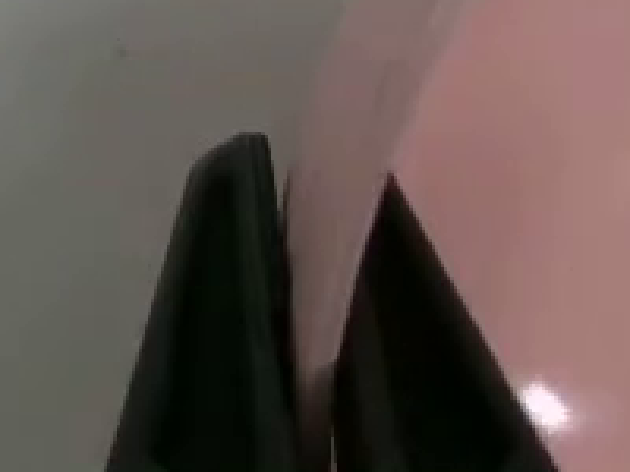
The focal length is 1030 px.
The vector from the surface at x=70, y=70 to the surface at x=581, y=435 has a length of 0.10 meters.
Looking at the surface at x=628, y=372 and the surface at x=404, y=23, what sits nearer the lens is the surface at x=404, y=23.
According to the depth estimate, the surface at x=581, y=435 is 0.16 meters from the camera.
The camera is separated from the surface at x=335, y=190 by 0.09 meters.
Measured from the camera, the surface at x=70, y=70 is 0.17 meters away.
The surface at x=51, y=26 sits 0.17 meters from the camera.
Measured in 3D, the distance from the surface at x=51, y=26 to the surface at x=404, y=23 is 0.10 meters.
